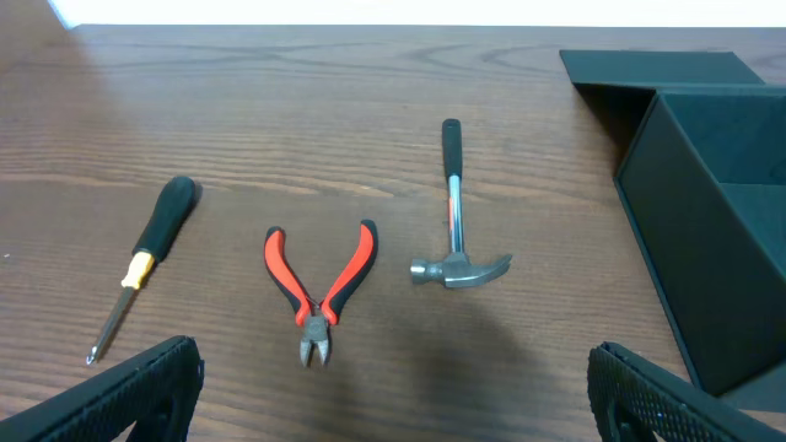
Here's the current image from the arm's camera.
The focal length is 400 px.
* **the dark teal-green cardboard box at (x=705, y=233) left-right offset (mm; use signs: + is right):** +172
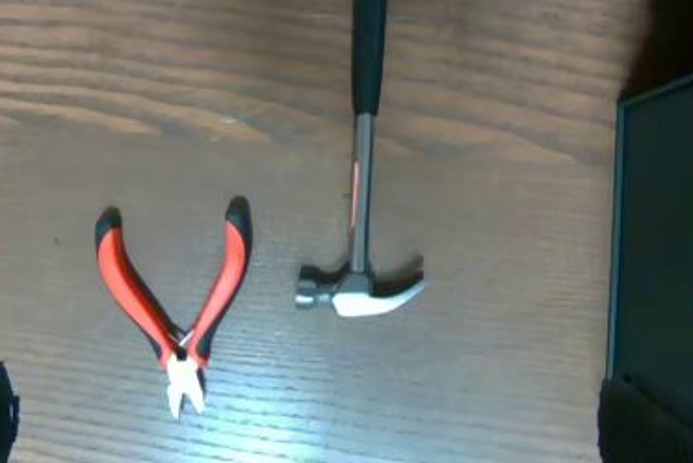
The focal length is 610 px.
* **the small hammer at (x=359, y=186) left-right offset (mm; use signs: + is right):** +27
